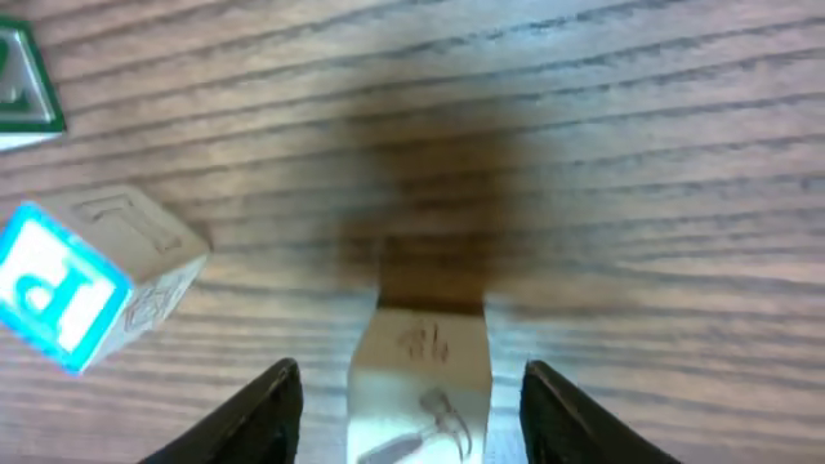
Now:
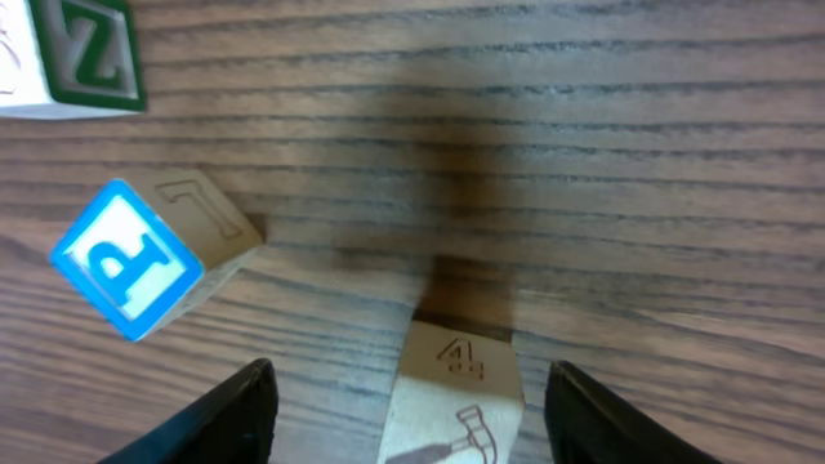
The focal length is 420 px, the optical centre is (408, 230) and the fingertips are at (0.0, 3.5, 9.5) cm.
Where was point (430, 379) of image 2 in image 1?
[389, 369]
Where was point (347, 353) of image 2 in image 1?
[320, 352]
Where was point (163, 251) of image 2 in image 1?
[86, 273]
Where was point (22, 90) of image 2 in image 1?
out of view
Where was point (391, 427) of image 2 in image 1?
[354, 424]
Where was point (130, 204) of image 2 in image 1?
[45, 227]
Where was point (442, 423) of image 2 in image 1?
[407, 412]
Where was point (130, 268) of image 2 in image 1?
[58, 296]
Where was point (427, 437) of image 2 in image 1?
[393, 429]
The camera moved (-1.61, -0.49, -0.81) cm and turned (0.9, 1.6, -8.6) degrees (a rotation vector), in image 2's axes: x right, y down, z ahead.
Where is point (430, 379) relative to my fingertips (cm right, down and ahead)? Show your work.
Match in image 1: (389, 369)
Lens distortion: small
Corrected for the turn = (389, 369) rotated by (-0.9, -1.6, 8.6) degrees = (356, 371)
Disparity in x = 356 - 430 = -74 px
Pixels from centre = 356 - 408 = -52 px
Depth = (focal length * move right - pixels from centre * move ahead) / disparity = (420 * (-1.61) - (-52) * (-0.81)) / (-74) = (-676.2 - 42.12) / (-74) = -718.32 / (-74) = 9.7 cm
Right of the camera = (x - centre x) * depth / focal length = (430 - 408) * 9.7 / 420 = 0.5 cm
Down from the camera = (y - centre y) * depth / focal length = (379 - 230) * 9.7 / 420 = 3.4 cm
Offset = (right, down, depth) - fingertips = (0.5, 3.4, 9.7) - (0.0, 3.5, 9.5) = (0.5, -0.1, 0.2) cm
Between the fingers? yes
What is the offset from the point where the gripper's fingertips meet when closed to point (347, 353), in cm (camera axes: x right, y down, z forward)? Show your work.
Match in image 1: (320, 352)
Lens distortion: small
Corrected for the turn = (320, 352) rotated by (-0.9, -1.6, 8.6) degrees = (289, 344)
Disparity in x = 289 - 347 = -58 px
Pixels from centre = 289 - 408 = -119 px
Depth = (focal length * move right - pixels from centre * move ahead) / disparity = (420 * (-1.61) - (-119) * (-0.81)) / (-58) = (-676.2 - 96.39) / (-58) = -772.59 / (-58) = 13.3 cm
Right of the camera = (x - centre x) * depth / focal length = (347 - 408) * 13.3 / 420 = -1.9 cm
Down from the camera = (y - centre y) * depth / focal length = (353 - 230) * 13.3 / 420 = 3.9 cm
Offset = (right, down, depth) - fingertips = (-1.9, 3.9, 13.3) - (0.0, 3.5, 9.5) = (-1.9, 0.4, 3.8) cm
Between the fingers? no
